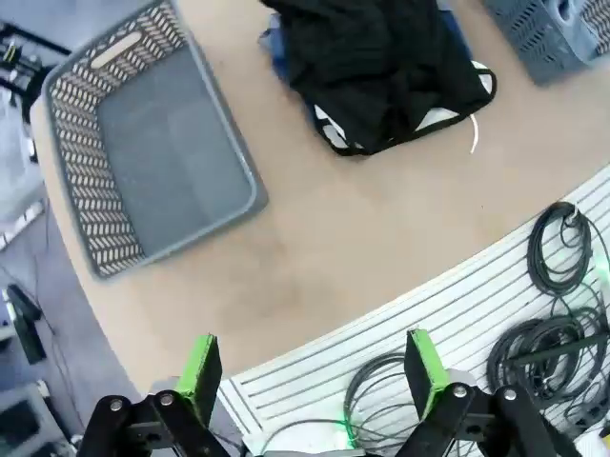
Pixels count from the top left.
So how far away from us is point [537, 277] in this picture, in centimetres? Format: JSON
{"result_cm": 55}
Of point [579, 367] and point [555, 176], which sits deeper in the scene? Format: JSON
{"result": "point [579, 367]"}
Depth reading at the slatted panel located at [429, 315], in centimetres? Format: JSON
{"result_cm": 58}
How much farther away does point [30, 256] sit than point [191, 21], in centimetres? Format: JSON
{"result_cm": 102}
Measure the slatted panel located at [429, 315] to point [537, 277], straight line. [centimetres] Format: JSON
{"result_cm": 23}
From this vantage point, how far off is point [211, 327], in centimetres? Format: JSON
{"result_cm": 47}
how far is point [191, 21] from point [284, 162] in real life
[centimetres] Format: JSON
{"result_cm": 29}
